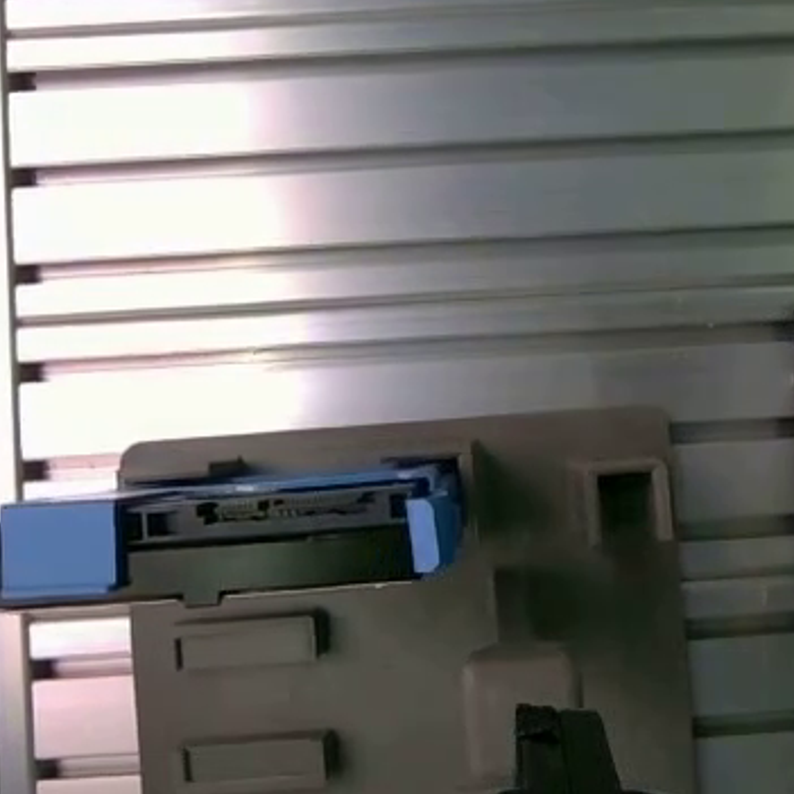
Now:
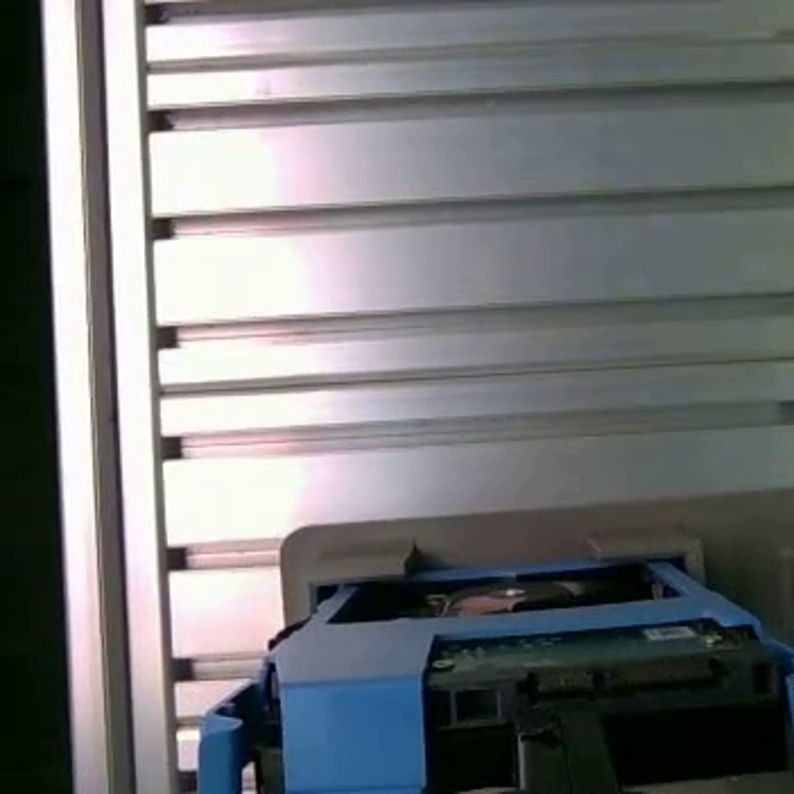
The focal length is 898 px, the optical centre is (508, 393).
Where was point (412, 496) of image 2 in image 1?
[241, 415]
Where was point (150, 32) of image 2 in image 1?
[10, 2]
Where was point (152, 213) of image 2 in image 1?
[11, 163]
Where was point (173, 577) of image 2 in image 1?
[28, 487]
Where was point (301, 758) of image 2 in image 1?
[14, 563]
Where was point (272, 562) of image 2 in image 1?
[114, 473]
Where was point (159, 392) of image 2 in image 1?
[17, 322]
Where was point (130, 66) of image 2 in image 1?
out of view
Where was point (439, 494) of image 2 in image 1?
[264, 413]
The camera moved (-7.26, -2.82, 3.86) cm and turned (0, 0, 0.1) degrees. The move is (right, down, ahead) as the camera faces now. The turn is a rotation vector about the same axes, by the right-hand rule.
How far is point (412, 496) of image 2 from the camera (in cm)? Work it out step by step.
Same point in image 1: (241, 415)
Lens distortion: small
Without the rotation = (241, 415) rotated by (0, 0, -0.1) degrees = (241, 415)
Parallax in x = 241 - 412 = -171 px
Pixels from centre = 241 - 508 = -267 px
Depth = (focal length · move right - pixels from centre · move ahead) / parallax = (898 · (-7.26) - (-267) · 3.86) / (-171) = (-6519.48 - (-1030.62)) / (-171) = -5488.86 / (-171) = 32.1 cm
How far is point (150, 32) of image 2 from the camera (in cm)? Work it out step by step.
Same point in image 1: (10, 2)
Lens distortion: small
Without the rotation = (10, 2) rotated by (0, 0, -0.1) degrees = (9, 3)
Parallax in x = 9 - 150 = -141 px
Pixels from centre = 9 - 508 = -499 px
Depth = (focal length · move right - pixels from centre · move ahead) / parallax = (898 · (-7.26) - (-499) · 3.86) / (-141) = (-6519.48 - (-1926.14)) / (-141) = -4593.34 / (-141) = 32.6 cm
